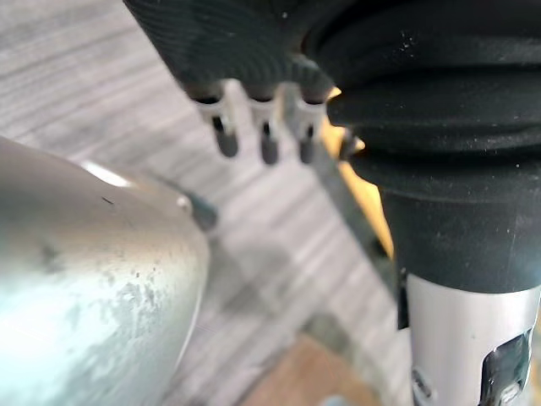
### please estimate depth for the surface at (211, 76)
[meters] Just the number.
0.132

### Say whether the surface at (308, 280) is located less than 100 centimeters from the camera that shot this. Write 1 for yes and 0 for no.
1

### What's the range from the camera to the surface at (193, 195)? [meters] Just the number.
0.519

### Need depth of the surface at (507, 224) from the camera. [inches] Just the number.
3.6

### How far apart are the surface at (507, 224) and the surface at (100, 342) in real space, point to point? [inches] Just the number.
6.2

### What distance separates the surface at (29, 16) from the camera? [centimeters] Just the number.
41.1

